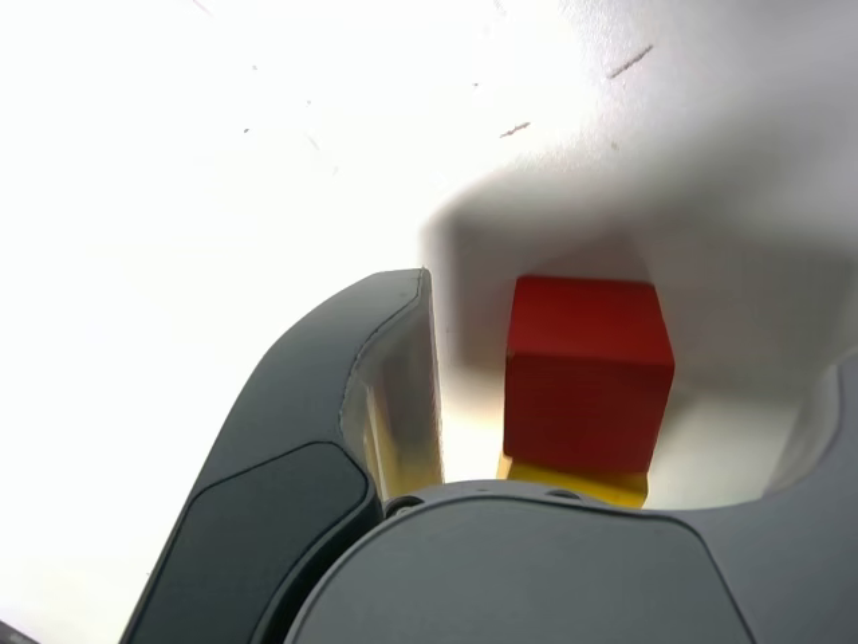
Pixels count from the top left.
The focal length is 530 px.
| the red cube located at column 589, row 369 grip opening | 0.040 m |
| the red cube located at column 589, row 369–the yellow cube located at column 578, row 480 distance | 0.039 m |
